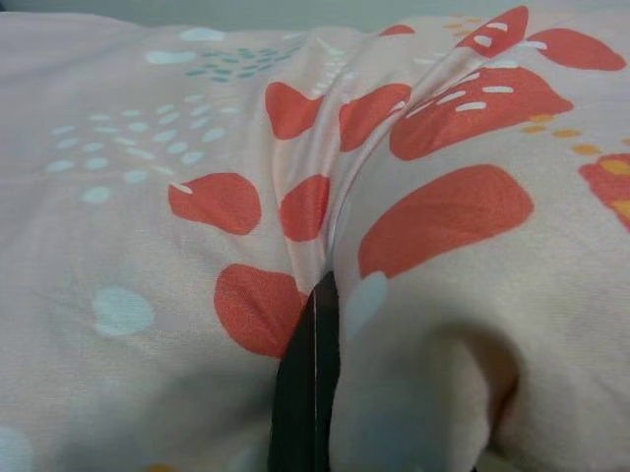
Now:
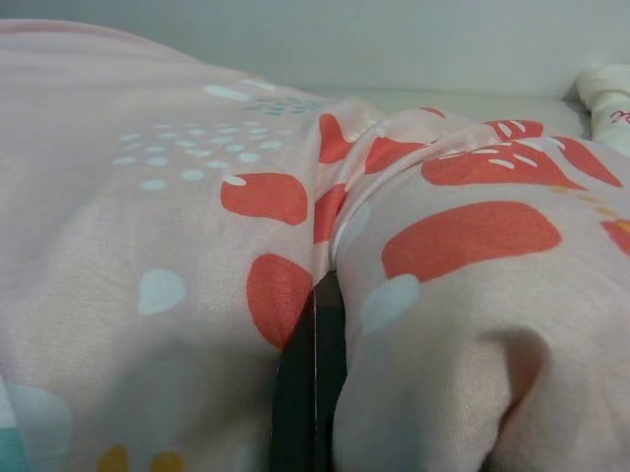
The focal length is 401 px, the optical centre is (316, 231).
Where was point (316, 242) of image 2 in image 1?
moved
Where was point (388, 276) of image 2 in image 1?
moved
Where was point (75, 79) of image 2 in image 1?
out of view
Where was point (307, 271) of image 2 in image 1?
moved
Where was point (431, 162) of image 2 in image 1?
moved
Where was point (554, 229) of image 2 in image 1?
moved
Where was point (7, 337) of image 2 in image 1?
out of view
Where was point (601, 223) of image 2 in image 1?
moved
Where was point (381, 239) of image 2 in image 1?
moved
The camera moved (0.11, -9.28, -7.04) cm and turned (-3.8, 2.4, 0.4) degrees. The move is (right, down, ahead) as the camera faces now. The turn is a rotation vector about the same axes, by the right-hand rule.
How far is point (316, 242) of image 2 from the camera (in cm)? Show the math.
Same point in image 1: it moved, so can't triangulate
Depth by eye ≈ 10.3 cm
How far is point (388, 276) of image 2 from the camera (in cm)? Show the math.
Same point in image 1: it moved, so can't triangulate
Depth by eye ≈ 6.8 cm
